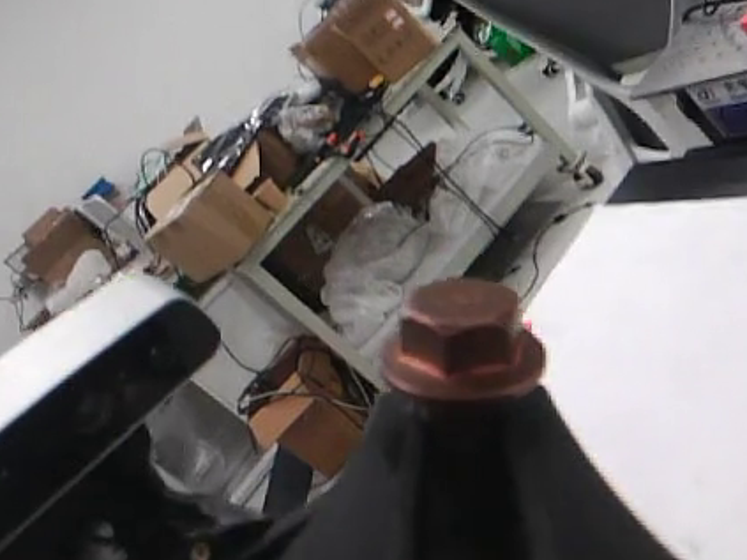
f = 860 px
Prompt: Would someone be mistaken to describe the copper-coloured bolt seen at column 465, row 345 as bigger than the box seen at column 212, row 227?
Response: yes

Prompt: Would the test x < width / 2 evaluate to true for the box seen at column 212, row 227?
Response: yes

